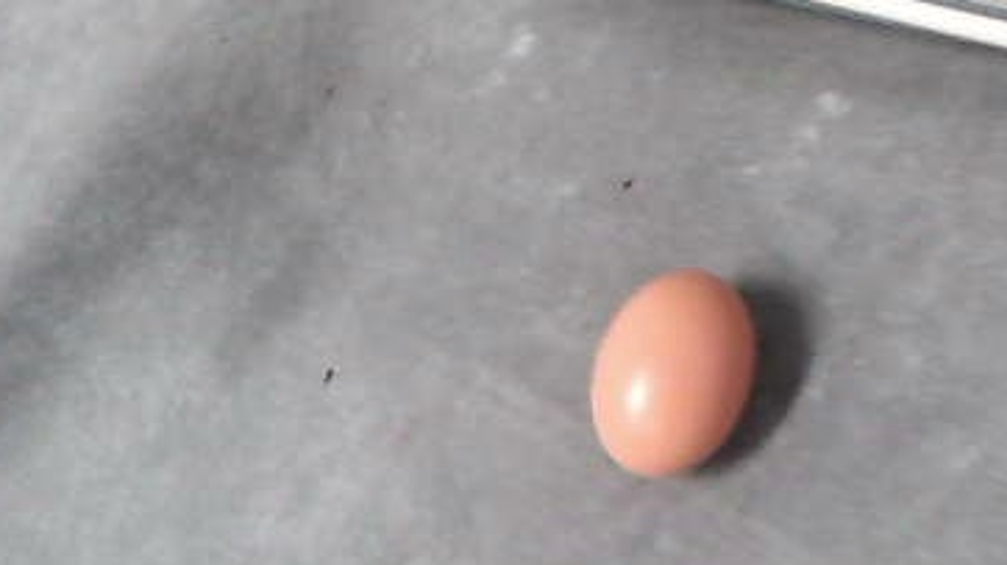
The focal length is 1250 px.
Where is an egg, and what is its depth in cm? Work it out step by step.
Location: (674, 363)
Endpoints: (673, 271), (673, 474)
Span in the image = 474 - 271 = 203 px
True span ≈ 5.7 cm
Depth = focal length × true span / span in the image = 1250 × 5.7 / 203 = 35.1 cm
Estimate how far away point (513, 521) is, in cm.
38.1
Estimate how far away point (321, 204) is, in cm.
46.7
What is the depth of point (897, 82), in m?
0.38
